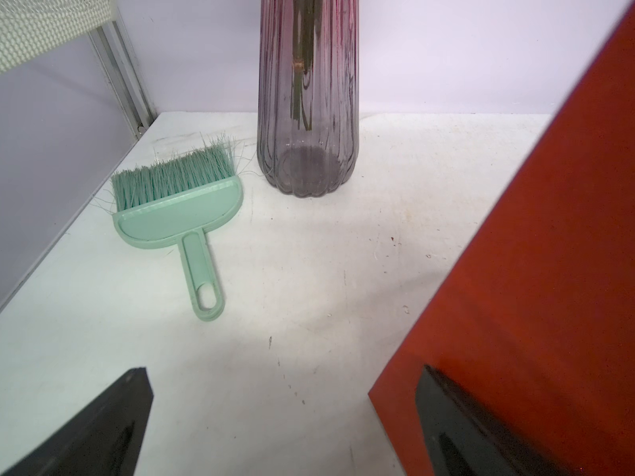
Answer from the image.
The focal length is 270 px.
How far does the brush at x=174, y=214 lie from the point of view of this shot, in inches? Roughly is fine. roughly 9 inches
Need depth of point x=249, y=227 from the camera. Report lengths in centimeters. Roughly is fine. roughly 24 centimeters
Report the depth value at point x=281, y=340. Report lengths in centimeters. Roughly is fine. roughly 18 centimeters
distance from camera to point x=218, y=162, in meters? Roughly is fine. roughly 0.29 meters
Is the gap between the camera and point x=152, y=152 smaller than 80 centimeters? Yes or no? yes
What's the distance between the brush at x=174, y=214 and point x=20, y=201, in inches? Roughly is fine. roughly 5 inches
